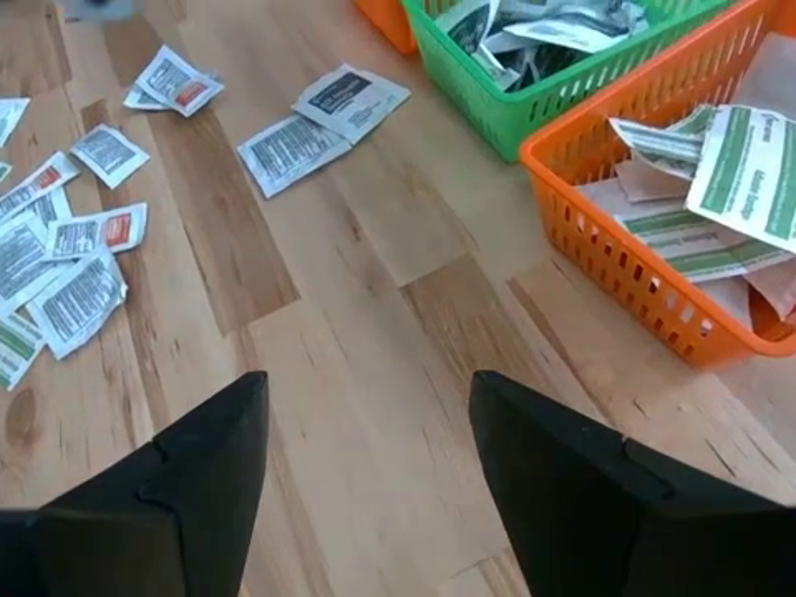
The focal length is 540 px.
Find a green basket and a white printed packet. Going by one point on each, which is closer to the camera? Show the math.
Green basket: pixel (506, 115), depth ≈ 23.3 cm
White printed packet: pixel (111, 156), depth ≈ 34.7 cm
Comparison: 23.3 < 34.7
Closer: green basket
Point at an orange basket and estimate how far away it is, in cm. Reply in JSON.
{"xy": [572, 151], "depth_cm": 22.5}
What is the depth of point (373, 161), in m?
0.30
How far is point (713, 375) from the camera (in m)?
0.21
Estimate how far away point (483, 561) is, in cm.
19.4
